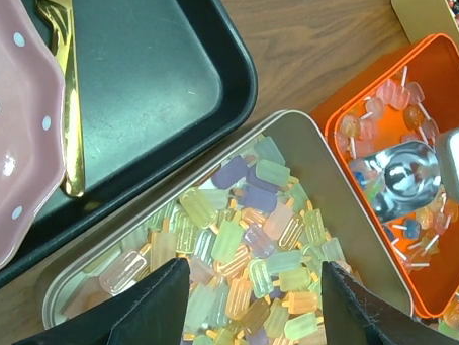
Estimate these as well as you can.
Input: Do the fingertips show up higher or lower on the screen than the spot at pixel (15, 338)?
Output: Higher
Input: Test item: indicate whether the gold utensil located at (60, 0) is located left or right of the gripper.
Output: left
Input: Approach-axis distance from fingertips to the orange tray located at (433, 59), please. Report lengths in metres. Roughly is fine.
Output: 0.26
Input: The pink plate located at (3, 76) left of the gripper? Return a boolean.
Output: True
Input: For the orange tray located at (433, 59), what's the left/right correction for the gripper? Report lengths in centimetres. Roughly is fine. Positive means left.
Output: -16
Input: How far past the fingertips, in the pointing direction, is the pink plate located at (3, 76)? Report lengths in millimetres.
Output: 98
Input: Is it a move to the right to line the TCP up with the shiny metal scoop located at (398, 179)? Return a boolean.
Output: True
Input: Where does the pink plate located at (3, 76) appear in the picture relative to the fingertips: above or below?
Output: Above
